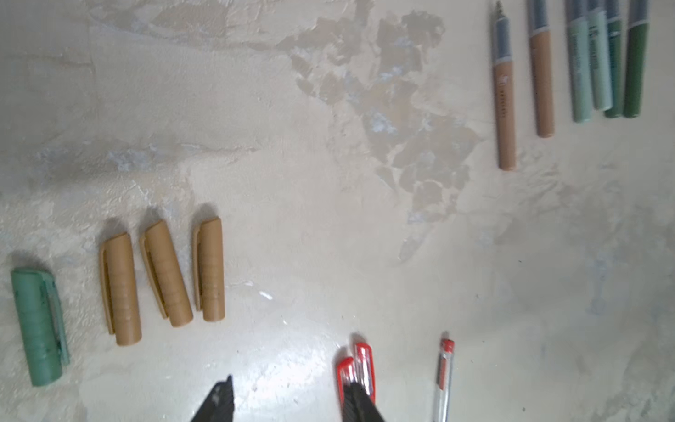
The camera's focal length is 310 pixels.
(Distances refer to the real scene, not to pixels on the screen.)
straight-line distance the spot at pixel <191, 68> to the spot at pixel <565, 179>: 34.0 centimeters
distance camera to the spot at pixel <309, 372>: 21.6 centimeters
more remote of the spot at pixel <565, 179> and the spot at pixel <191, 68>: the spot at pixel <565, 179>
